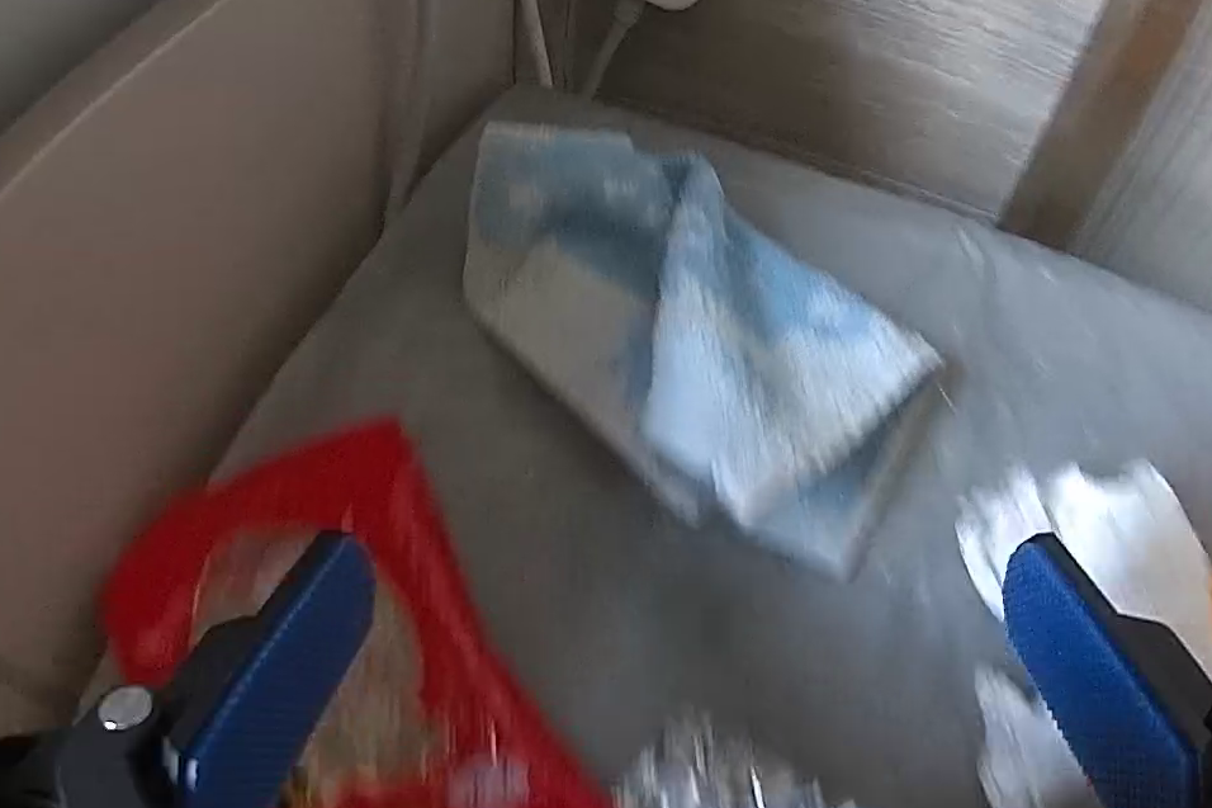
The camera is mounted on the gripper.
The longest visible dimension of the blue cloth @ (761, 397) is 5.7 in.
The estimated depth of the red snack packet @ (436, 787) from the camera is 5.4 in.
The segment joining the red snack packet @ (436, 787) and the blue cloth @ (761, 397) has a length of 4.4 in.
Looking through the camera, the blue cloth @ (761, 397) is about 6.9 in away.
